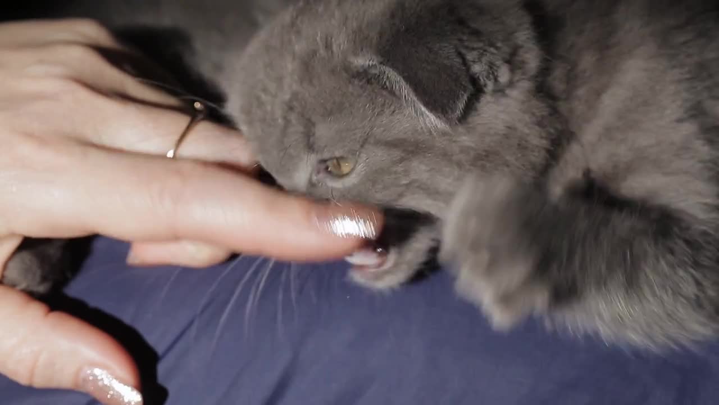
Camera-to-gold ring near (192, 121) range in centimeters?
=> approx. 23.1 centimeters
